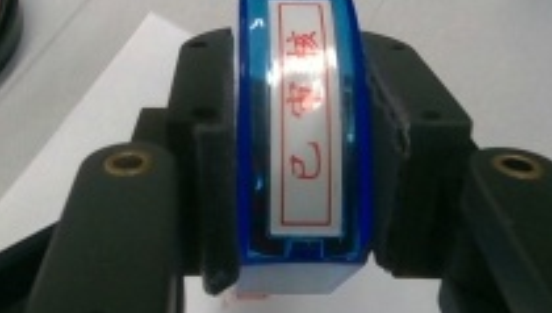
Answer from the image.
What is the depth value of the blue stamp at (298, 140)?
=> Around 94 millimeters.
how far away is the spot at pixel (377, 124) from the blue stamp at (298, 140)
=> ~13 millimeters
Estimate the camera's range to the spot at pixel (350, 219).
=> It's about 95 millimeters away.
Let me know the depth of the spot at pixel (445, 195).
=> It's roughly 86 millimeters from the lens.
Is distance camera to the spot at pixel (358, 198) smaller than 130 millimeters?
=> Yes.
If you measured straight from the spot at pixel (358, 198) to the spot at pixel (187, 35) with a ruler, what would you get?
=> It's about 122 millimeters.
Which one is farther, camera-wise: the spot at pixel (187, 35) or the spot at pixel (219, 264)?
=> That would be the spot at pixel (187, 35).
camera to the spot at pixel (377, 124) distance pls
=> Estimated at 94 millimeters.
